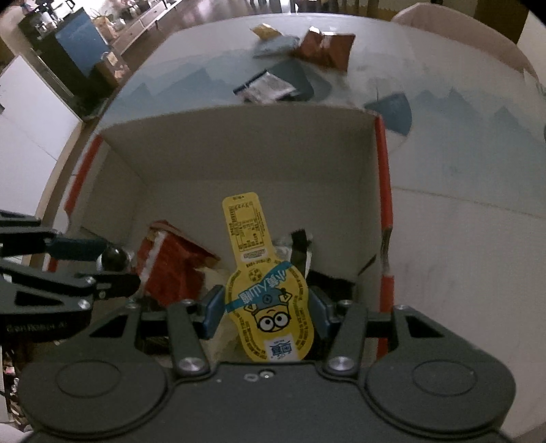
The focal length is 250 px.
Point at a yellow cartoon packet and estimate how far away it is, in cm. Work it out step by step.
Location: (266, 291)
Edge pixels: (227, 282), (300, 272)
Size in pixels = √((300 - 227)² + (282 - 272)²) = 74 px
Actual size ≈ 4.2 cm
Distance = focal length · actual size / size in pixels = 250 · 4.2 / 74 = 14.2 cm
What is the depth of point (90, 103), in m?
1.58
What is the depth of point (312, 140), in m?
0.21
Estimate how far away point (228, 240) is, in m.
0.26
